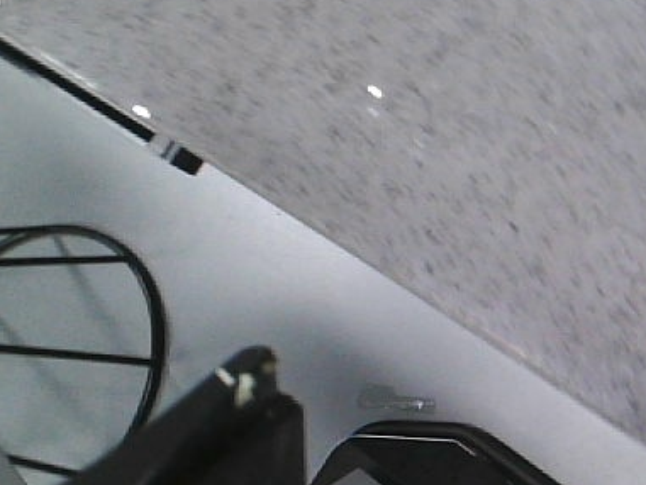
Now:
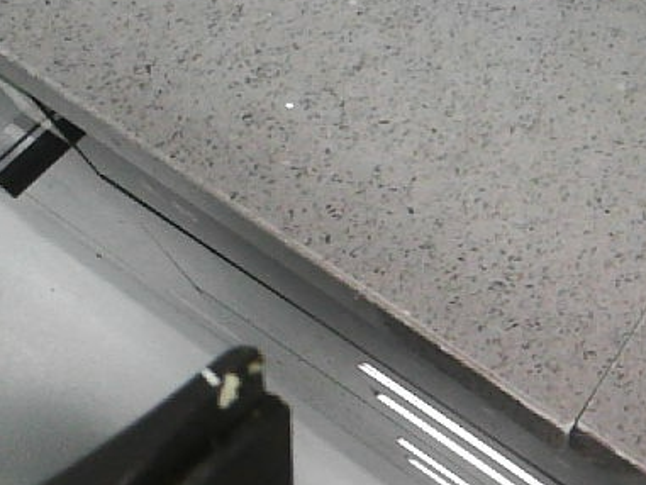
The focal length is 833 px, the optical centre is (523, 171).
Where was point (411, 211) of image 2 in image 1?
[517, 230]
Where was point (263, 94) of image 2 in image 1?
[350, 105]
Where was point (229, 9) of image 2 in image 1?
[307, 8]
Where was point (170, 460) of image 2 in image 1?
on the gripper
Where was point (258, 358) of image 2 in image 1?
on the gripper
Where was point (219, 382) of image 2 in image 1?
on the gripper
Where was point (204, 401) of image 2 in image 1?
on the gripper
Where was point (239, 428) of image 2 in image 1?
on the gripper
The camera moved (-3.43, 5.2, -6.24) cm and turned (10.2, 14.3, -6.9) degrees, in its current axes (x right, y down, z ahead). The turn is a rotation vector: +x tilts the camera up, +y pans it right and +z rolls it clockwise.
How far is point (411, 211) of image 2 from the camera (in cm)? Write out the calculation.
In image 1: (517, 230)
Lens distortion: small
Without the rotation = (517, 230) rotated by (-10.2, -14.3, 6.9) degrees = (284, 374)
Shift in y = 374 − 211 = 163 px
Pixels from centre = 374 − 171 = 203 px
Depth = (focal length × move down − pixels from centre × move ahead) / shift = (833 × 5.2 − 203 × (-6.24)) / 163 = (4331.6 − (-1266.72)) / 163 = 5598.32 / 163 = 34.3 cm
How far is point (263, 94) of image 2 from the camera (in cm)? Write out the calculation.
In image 1: (350, 105)
Lens distortion: small
Without the rotation = (350, 105) rotated by (-10.2, -14.3, 6.9) degrees = (117, 219)
Shift in x = 117 − 263 = -146 px
Pixels from centre = 117 − 523 = -406 px
Depth = (focal length × move right − pixels from centre × move ahead) / shift = (833 × (-3.43) − (-406) × (-6.24)) / (-146) = (-2857.19 − 2533.44) / (-146) = -5390.63 / (-146) = 36.9 cm
